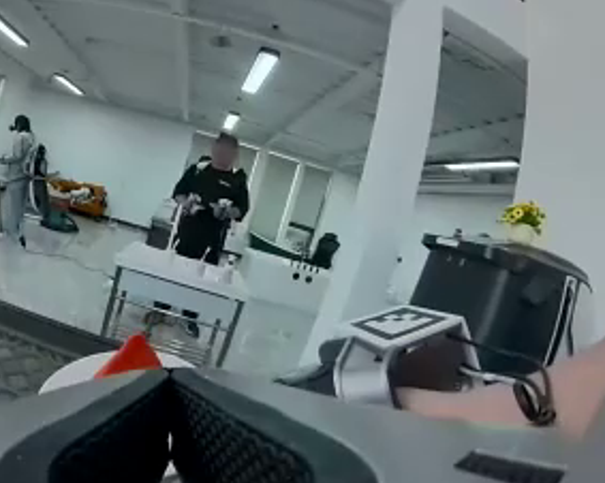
Along the viewing direction, how far away is the surface at column 131, row 131?
4.05 m
Depth estimate for the surface at column 52, row 82, please.
3.43 m
Does the surface at column 313, row 48 appear closer to the camera than the surface at column 409, row 321 in this picture?
no
Quick one: the surface at column 86, row 223 nearer the lens than the surface at column 231, row 362?
no
What is the distance between the camera and the surface at column 422, row 274?
1.45 m
